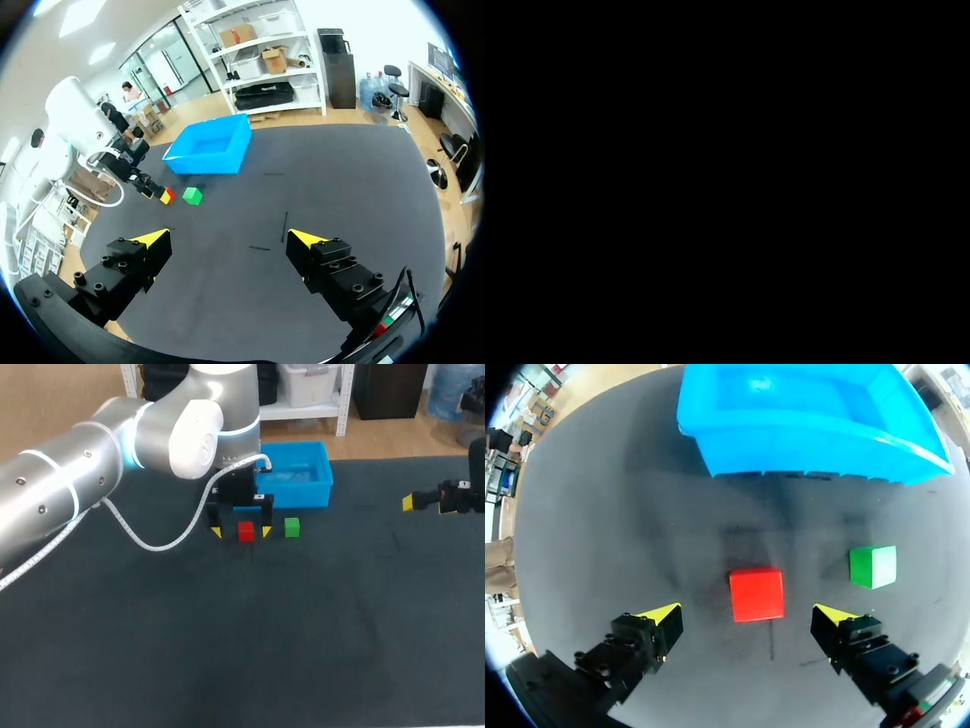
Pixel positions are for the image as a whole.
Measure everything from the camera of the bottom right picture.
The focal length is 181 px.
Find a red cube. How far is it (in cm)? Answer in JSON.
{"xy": [756, 595], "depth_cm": 9.9}
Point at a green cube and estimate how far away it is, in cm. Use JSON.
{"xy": [873, 567], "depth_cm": 10.2}
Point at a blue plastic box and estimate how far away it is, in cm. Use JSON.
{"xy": [807, 451], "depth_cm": 9.2}
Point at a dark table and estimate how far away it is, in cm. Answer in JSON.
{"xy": [593, 528], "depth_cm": 11.9}
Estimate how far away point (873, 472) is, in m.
0.117
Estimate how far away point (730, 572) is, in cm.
12.5
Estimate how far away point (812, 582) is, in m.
0.127
